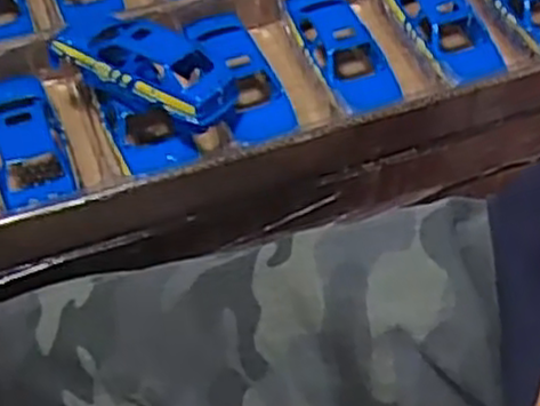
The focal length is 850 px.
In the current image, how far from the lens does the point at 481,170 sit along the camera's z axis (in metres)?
0.645

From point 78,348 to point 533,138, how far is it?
37.0 centimetres

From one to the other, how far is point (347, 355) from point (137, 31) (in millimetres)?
251

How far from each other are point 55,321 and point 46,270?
70 millimetres

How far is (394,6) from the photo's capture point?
2.104ft

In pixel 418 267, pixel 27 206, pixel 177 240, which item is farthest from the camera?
pixel 177 240

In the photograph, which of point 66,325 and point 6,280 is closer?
point 66,325

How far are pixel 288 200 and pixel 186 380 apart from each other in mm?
169

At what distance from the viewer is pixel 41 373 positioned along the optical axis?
0.463m

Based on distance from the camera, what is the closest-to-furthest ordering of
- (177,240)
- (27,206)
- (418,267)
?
(418,267), (27,206), (177,240)

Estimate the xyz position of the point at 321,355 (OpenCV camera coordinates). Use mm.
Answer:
(26, 77, 446)

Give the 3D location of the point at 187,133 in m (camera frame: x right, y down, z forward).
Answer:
(-0.053, -0.045, 0.545)

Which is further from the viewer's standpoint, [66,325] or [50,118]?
[50,118]

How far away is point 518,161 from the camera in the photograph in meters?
0.654

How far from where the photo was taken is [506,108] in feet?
1.970

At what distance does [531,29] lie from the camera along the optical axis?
0.622 metres

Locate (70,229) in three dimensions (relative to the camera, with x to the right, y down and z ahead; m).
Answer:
(-0.123, 0.016, 0.527)

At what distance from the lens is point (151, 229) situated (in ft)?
1.810

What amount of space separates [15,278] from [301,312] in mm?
190

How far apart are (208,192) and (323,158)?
8.1 cm

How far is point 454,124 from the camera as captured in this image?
0.594 m

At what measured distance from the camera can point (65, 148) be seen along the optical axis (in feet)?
1.857

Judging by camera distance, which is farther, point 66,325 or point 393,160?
point 393,160
